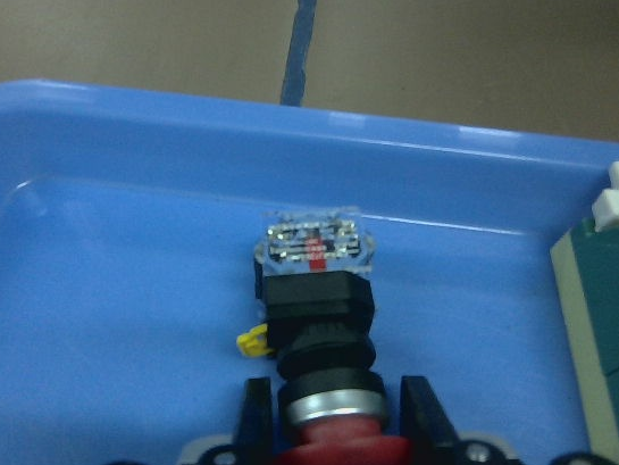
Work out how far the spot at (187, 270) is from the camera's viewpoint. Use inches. 7.4
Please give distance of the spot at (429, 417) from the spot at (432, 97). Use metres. 0.160
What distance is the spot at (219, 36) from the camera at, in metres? 0.260
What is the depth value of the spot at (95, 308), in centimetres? 17.7
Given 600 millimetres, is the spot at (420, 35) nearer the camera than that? Yes
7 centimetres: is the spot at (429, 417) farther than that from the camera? Yes
